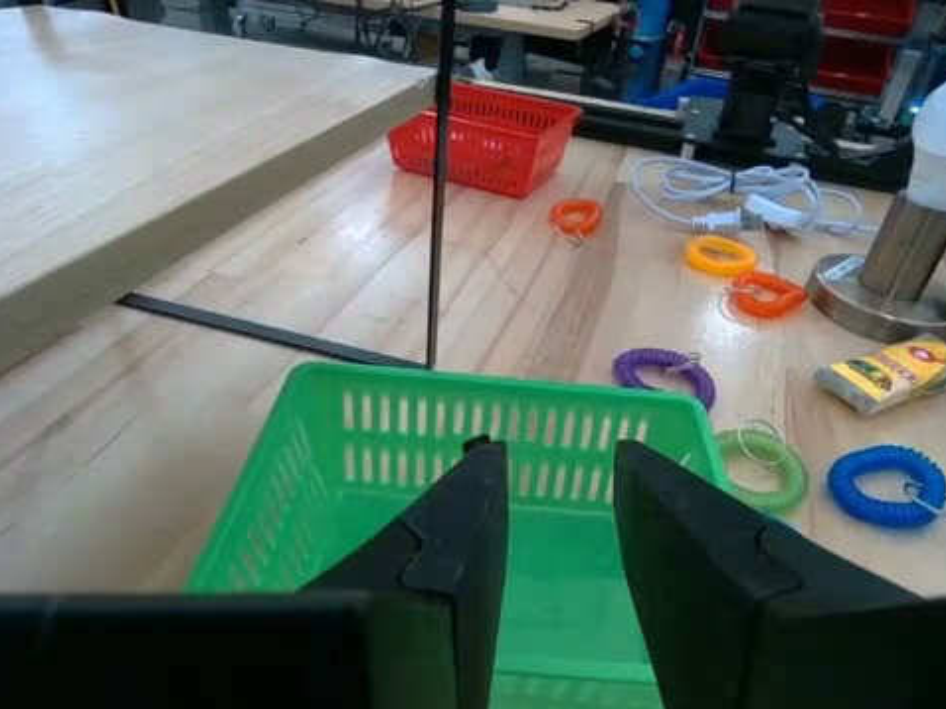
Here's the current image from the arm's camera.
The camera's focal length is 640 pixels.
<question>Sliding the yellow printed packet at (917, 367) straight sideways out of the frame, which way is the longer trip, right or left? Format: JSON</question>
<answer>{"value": "left"}</answer>
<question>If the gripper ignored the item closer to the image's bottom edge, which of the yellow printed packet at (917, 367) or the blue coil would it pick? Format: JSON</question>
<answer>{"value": "the yellow printed packet"}</answer>
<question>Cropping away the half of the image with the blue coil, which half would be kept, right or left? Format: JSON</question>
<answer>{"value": "left"}</answer>
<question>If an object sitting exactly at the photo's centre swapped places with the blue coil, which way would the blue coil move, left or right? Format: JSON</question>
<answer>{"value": "left"}</answer>
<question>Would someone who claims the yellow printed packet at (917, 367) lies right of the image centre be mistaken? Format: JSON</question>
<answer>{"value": "no"}</answer>
